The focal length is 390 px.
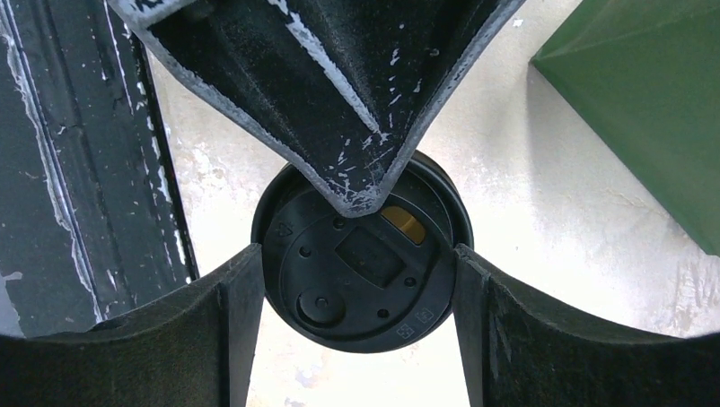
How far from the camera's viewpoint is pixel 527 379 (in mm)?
77

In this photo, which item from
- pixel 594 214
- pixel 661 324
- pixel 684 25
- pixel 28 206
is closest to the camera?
pixel 684 25

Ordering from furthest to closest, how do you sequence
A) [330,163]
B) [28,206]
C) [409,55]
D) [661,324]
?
[661,324], [28,206], [330,163], [409,55]

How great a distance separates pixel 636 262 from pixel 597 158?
0.091 metres

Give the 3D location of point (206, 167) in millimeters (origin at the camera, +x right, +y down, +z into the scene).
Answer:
(-99, -23, 250)

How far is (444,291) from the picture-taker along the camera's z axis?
14.0 cm

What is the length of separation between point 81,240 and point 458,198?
0.791 feet

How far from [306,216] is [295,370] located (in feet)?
0.647

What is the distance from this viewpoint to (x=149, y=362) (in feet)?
0.213

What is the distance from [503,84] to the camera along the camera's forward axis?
257mm

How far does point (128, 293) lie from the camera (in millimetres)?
259

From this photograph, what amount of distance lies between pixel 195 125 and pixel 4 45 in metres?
0.107

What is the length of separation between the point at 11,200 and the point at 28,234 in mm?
22

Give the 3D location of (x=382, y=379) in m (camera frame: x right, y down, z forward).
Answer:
(0.017, 0.135, 0.296)

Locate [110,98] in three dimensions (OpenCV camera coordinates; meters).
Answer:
(-0.149, -0.063, 0.233)

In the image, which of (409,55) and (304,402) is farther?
(304,402)

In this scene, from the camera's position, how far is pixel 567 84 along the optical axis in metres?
0.244

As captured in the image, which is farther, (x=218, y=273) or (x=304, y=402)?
(x=304, y=402)

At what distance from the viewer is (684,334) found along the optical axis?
1.028 feet

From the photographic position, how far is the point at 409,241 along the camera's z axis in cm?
13.4

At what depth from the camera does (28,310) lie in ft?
0.821

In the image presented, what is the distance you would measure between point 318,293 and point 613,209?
0.808 feet

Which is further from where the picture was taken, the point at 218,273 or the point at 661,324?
the point at 661,324
